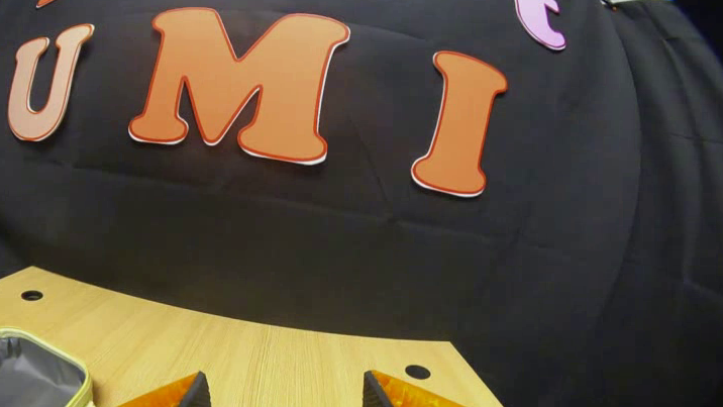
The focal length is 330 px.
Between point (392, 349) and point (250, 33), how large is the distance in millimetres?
759

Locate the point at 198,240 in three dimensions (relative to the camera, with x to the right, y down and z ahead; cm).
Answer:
(-29.9, 7.6, 54.3)

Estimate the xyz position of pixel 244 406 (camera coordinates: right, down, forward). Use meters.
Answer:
(-0.149, 0.327, 0.355)

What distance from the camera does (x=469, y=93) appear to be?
0.58m

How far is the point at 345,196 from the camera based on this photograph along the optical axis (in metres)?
0.57

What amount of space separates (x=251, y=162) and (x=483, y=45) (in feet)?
1.77

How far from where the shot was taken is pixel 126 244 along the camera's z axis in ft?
1.70

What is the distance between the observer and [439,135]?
0.58m

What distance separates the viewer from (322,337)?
0.62 m

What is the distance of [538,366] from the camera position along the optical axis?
0.75m

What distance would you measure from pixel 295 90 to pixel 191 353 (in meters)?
0.54

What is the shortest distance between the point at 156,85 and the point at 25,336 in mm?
532

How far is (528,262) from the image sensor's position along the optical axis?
66.8 centimetres

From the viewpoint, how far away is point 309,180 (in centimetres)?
55.3

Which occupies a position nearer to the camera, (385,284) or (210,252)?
(210,252)

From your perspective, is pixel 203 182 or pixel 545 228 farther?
pixel 545 228

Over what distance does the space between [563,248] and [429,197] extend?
40.6 centimetres

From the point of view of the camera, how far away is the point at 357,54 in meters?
0.53

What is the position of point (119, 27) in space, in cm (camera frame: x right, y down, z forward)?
(-45.1, -43.9, 43.3)

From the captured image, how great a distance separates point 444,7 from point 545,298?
774mm

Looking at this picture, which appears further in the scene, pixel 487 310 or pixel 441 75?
pixel 487 310
